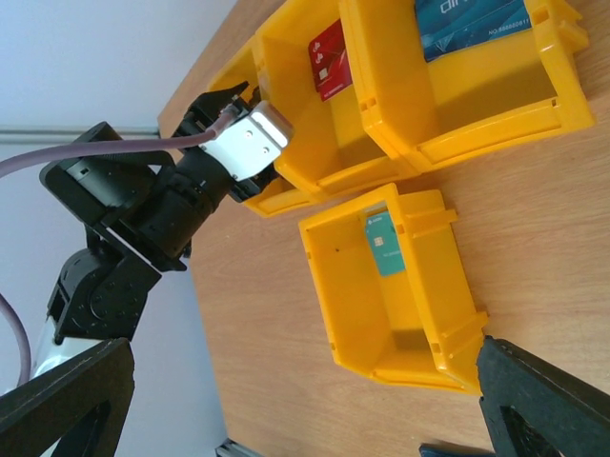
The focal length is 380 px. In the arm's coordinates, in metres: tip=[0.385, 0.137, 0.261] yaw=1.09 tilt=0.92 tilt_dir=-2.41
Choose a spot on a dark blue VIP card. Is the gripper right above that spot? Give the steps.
Dark blue VIP card: pixel (452, 24)
Spot straight below the gripper: (591, 237)
Offset right in the image ≈ -0.103 m
Offset up in the image ≈ 0.156 m
Image right, in the arm's axes = (cos(yaw), sin(yaw)) = (cos(1.09), sin(1.09)) = (0.462, 0.887)
Image up, in the arm's axes = (-sin(yaw), cos(yaw)) = (-0.887, 0.462)
Move = offset right * image right + offset up * image up = -0.103 * (0.462, 0.887) + 0.156 * (-0.887, 0.462) = (-0.186, -0.019) m
Target = tip + move = (0.385, 0.137) + (-0.186, -0.019) = (0.199, 0.118) m
Length of the move = sqrt((-0.186)^2 + (-0.019)^2) = 0.187 m
Lined up (within 0.02 m)? 0.187 >= 0.02, so no
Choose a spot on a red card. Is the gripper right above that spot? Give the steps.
Red card: pixel (327, 49)
Spot straight below the gripper: (591, 237)
Offset right in the image ≈ -0.230 m
Offset up in the image ≈ 0.161 m
Image right, in the arm's axes = (cos(yaw), sin(yaw)) = (cos(1.09), sin(1.09)) = (0.462, 0.887)
Image up, in the arm's axes = (-sin(yaw), cos(yaw)) = (-0.887, 0.462)
Move = offset right * image right + offset up * image up = -0.230 * (0.462, 0.887) + 0.161 * (-0.887, 0.462) = (-0.249, -0.130) m
Target = tip + move = (0.385, 0.137) + (-0.249, -0.130) = (0.136, 0.007) m
Length of the move = sqrt((-0.249)^2 + (-0.130)^2) = 0.281 m
Lined up (within 0.02 m)? 0.281 >= 0.02, so no
